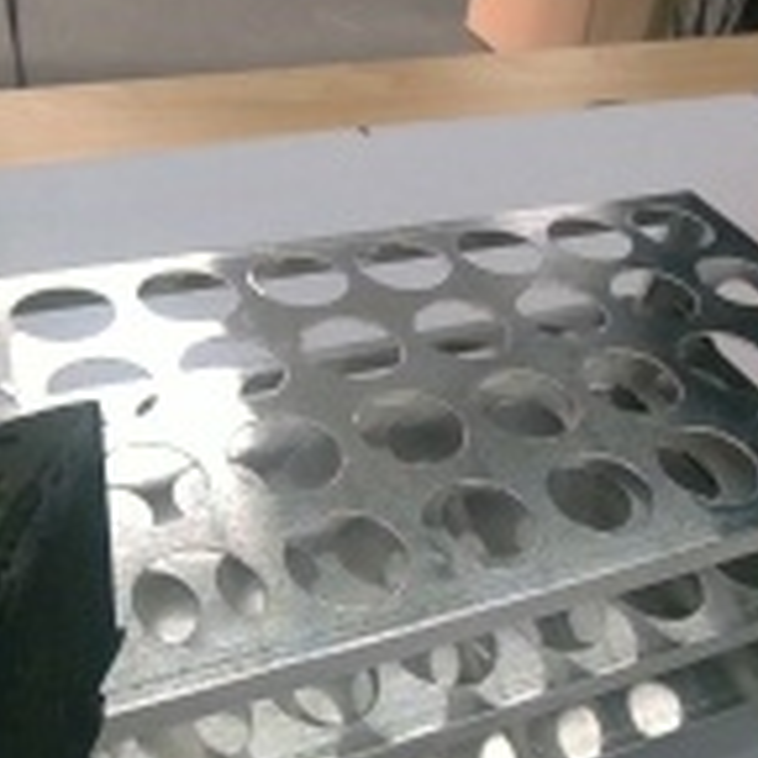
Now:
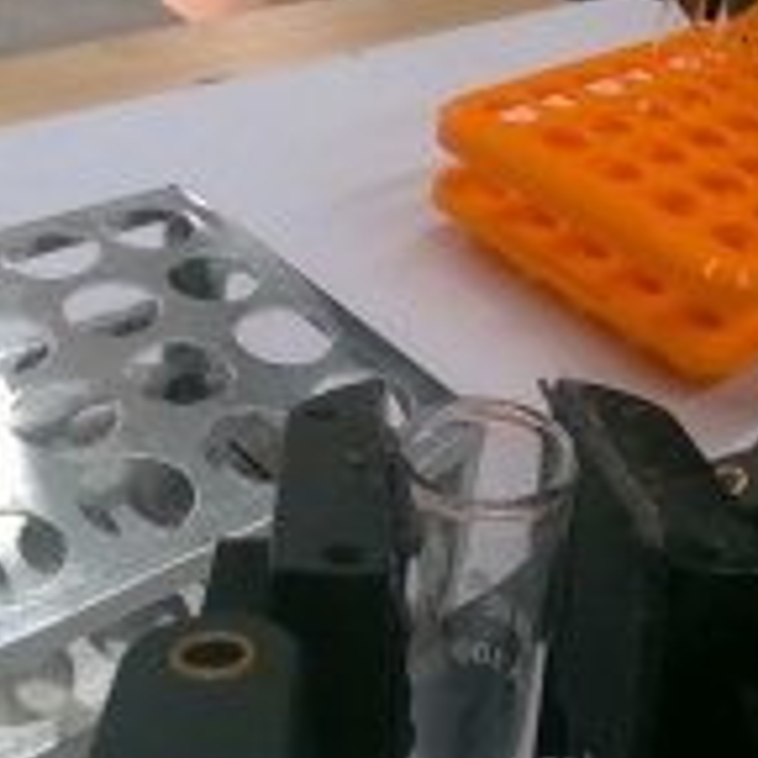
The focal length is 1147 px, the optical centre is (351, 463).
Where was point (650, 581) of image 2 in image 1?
on the gripper
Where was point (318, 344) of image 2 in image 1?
out of view
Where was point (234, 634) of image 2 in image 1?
on the gripper
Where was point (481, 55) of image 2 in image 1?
out of view
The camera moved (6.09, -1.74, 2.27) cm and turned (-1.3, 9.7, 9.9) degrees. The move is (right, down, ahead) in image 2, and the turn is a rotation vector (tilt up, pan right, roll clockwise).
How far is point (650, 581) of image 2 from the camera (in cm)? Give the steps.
Same point in image 1: it moves with the camera, so can't triangulate
Depth by eye ≈ 8.1 cm
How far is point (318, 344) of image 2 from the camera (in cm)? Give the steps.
Same point in image 1: out of view, so can't triangulate
Depth by eye ≈ 21.9 cm
